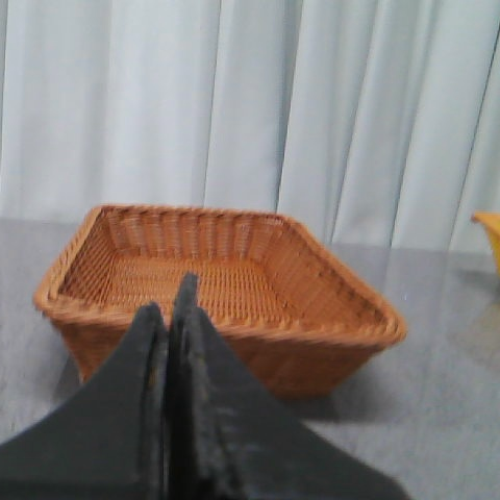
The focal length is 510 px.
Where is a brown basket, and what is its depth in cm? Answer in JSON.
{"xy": [261, 294], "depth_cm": 52.9}
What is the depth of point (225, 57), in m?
0.74
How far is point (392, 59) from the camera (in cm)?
75.5
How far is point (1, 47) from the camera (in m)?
0.74
